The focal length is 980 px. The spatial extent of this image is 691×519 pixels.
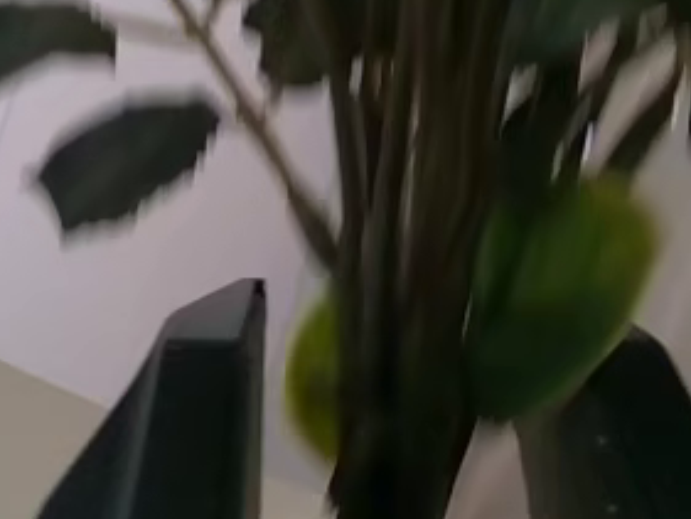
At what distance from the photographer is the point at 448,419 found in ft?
0.295

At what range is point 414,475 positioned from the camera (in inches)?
3.52

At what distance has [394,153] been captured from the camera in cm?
9.3

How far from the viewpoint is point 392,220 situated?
0.303ft

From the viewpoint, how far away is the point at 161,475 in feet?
0.223

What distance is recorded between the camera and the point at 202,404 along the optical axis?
0.077 meters

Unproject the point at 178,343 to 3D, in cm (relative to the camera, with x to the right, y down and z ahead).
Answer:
(-1.5, 0.8, 8.6)

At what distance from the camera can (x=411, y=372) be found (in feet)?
0.299

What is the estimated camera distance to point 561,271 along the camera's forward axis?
8.6 cm

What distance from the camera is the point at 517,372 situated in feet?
0.284
